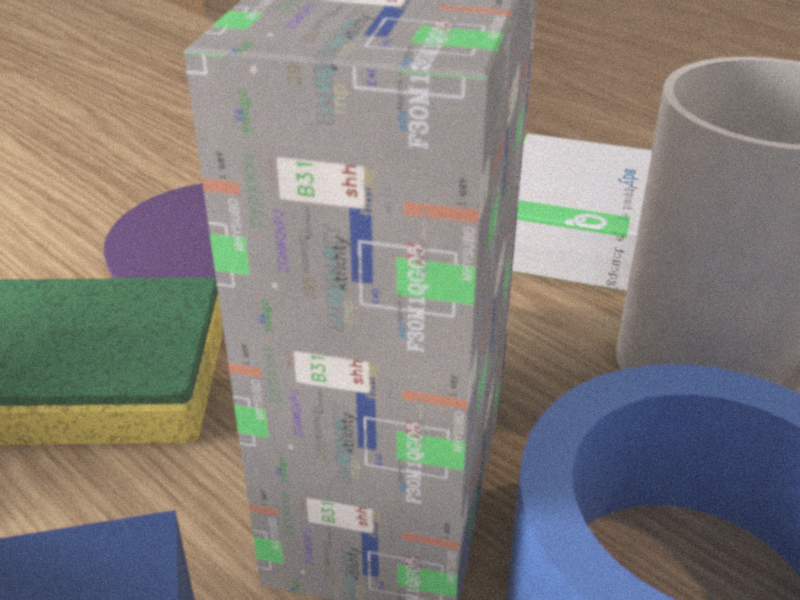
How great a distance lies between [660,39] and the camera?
2.696m

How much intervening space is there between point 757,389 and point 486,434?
0.267ft

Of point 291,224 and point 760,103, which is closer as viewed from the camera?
point 291,224

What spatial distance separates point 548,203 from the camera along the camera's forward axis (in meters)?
0.394

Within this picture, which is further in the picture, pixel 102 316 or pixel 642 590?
pixel 102 316

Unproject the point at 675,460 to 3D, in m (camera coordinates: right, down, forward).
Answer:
(0.086, 0.050, 0.283)

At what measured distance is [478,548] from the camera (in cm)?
28.1

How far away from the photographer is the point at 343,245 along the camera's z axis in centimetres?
19.1

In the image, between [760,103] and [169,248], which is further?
[169,248]

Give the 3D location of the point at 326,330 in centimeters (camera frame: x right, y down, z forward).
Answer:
(-1.7, 0.7, 20.6)

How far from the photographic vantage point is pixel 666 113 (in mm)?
290

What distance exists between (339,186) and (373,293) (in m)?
0.026

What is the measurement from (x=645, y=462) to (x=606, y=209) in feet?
0.460

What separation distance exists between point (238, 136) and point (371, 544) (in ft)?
0.396

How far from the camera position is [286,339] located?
21.0 cm

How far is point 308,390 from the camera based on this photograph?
0.716 feet

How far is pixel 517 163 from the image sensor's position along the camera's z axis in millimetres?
261

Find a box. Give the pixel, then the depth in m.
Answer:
(579, 210), 0.389 m
